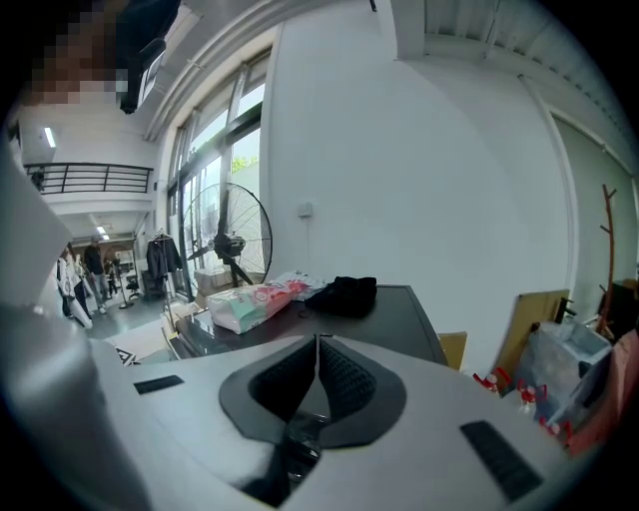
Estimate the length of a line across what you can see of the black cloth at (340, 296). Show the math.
Physical size ≈ 18.8 cm
Edges: (312, 295), (375, 298)
Size in pixels = √((375 - 312)² + (298 - 295)²) = 63 px
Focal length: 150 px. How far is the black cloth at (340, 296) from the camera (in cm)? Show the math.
Distance = focal length · physical size / size in pixels = 150 · 18.8 / 63 = 44.8 cm
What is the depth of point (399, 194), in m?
0.715
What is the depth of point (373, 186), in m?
0.758
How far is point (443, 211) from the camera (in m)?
0.640
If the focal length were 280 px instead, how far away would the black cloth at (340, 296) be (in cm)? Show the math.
Distance = focal length · physical size / size in pixels = 280 · 18.8 / 63 = 83.6 cm
